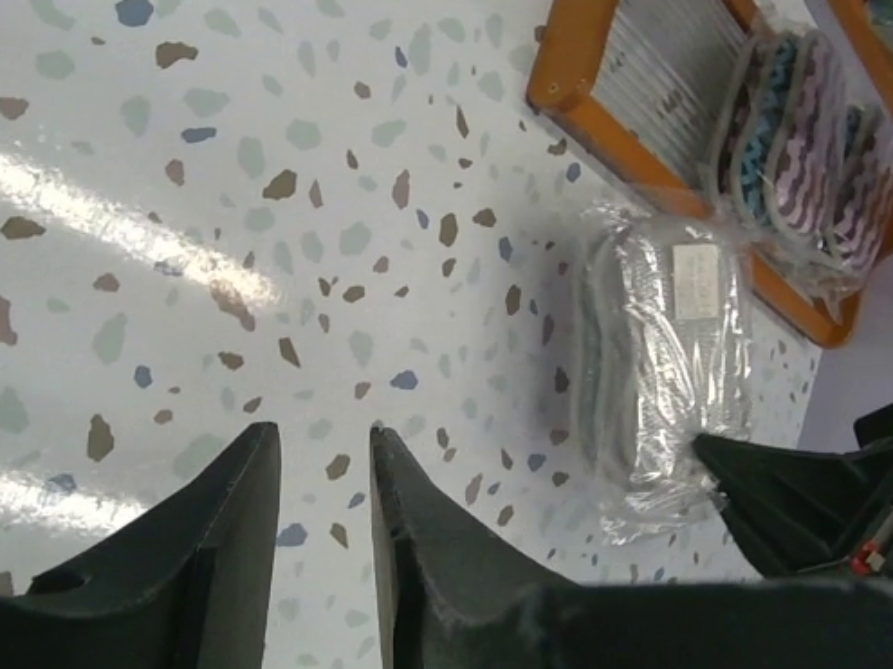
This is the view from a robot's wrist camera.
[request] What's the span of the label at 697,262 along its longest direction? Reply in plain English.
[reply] Judging from the image, the label at 697,262 is about 4.2 cm long.
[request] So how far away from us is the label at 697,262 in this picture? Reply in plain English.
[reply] Seen from the camera, the label at 697,262 lies at a depth of 39.7 cm.
